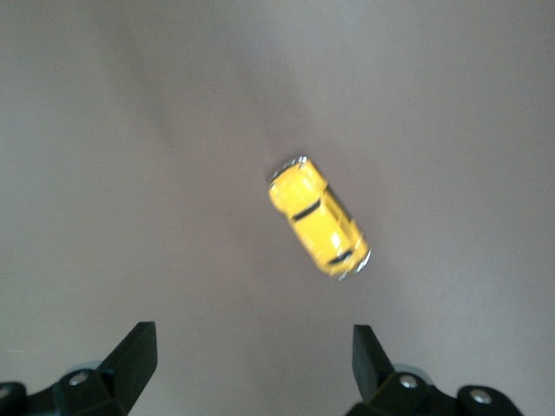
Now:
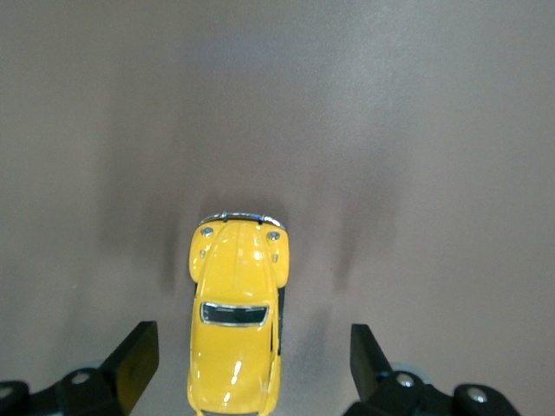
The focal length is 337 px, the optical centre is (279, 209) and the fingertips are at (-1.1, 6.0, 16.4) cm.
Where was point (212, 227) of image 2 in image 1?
[274, 182]
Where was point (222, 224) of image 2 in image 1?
[277, 178]
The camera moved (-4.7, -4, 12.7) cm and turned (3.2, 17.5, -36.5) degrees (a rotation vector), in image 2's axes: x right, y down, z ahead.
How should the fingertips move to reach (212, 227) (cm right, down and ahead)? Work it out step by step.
Same point in image 1: (274, 182)
Lens distortion: small
Without the rotation = (274, 182) rotated by (-3.2, -17.5, 36.5) degrees = (187, 169)
Disparity in y = 169 - 227 = -58 px
Pixels from centre = 169 - 209 = -40 px
Depth = (focal length * move down - pixels from centre * move ahead) / disparity = (337 * (-4) - (-40) * 12.7) / (-58) = (-1348 - (-508)) / (-58) = -840 / (-58) = 14.5 cm
Right of the camera = (x - centre x) * depth / focal length = (212 - 279) * 14.5 / 337 = -2.9 cm
Down from the camera = (y - centre y) * depth / focal length = (227 - 209) * 14.5 / 337 = 0.8 cm
Offset = (right, down, depth) - fingertips = (-2.9, 0.8, 14.5) - (-1.1, 6.0, 16.4) = (-1.8, -5.2, -1.9) cm
Between the fingers? no
